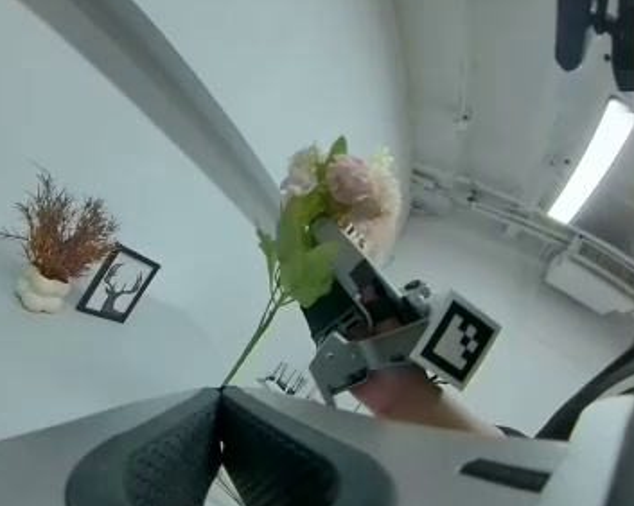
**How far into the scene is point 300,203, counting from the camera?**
241 mm

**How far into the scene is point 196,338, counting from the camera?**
925 mm

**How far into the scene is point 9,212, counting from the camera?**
419 mm

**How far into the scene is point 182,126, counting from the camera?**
837 mm

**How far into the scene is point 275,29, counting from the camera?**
850 mm

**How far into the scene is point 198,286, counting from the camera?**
1204 mm

